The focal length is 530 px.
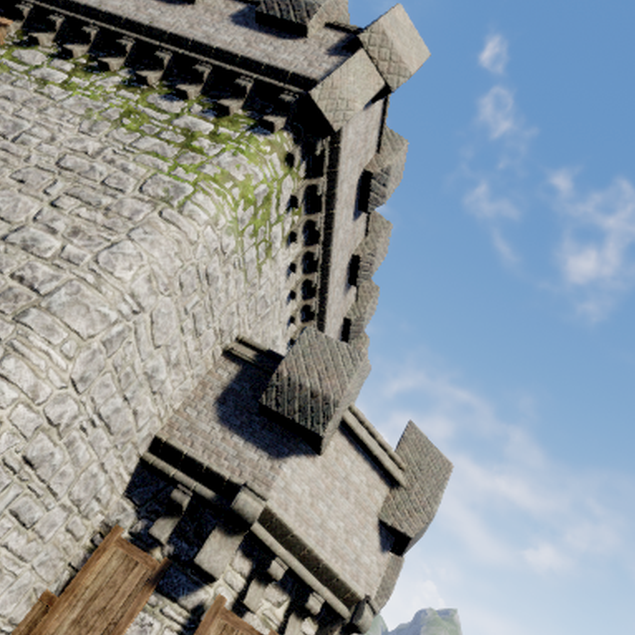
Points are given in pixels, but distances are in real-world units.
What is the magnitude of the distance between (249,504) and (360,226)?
8318 mm

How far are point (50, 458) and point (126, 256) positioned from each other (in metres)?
2.85

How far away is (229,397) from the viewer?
1039cm

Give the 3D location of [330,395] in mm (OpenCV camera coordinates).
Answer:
(253, 1339, 9749)

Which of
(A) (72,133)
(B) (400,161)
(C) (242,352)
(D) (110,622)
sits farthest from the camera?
(B) (400,161)

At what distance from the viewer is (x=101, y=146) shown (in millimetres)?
9057

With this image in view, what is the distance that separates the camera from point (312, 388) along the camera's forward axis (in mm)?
9833

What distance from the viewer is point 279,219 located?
10.6 meters

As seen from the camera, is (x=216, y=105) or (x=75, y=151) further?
(x=216, y=105)

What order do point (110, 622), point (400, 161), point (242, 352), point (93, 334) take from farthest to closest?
point (400, 161)
point (242, 352)
point (110, 622)
point (93, 334)

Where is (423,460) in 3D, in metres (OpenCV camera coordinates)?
(2.29, 2.97, 11.68)

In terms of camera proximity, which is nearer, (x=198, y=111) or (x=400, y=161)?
(x=198, y=111)

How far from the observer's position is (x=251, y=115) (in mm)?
9860

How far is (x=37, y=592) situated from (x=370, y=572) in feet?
18.5

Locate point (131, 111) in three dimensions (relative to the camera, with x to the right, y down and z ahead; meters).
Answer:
(-3.50, -3.92, 9.75)

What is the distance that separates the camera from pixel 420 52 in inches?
445

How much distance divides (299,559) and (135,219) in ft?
21.2

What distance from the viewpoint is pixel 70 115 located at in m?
9.59

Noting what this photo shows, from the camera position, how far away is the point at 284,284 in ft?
40.6

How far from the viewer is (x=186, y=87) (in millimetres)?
10093

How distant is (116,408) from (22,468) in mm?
1571

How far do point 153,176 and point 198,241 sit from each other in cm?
141

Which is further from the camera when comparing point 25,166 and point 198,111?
point 198,111
